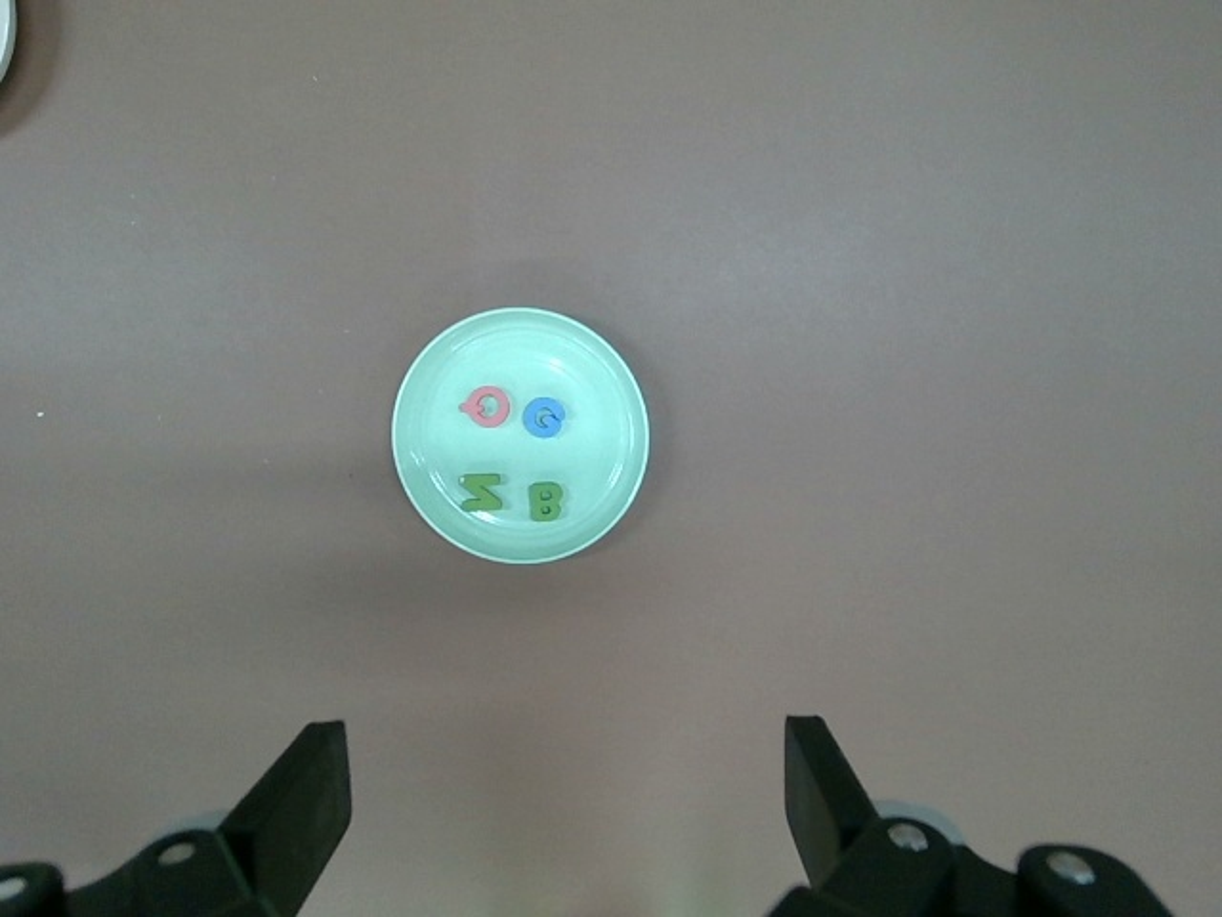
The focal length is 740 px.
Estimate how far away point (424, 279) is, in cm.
57.8
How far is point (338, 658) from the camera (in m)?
0.63
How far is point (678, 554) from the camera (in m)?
0.61
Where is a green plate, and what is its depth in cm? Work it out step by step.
Pixel: (520, 425)
Opposite edges: (392, 435), (648, 435)
Apparent size = 648 - 392 = 256 px
Actual size: about 19.8 cm
Depth = focal length * actual size / apparent size = 740 * 19.8 / 256 = 57.2 cm
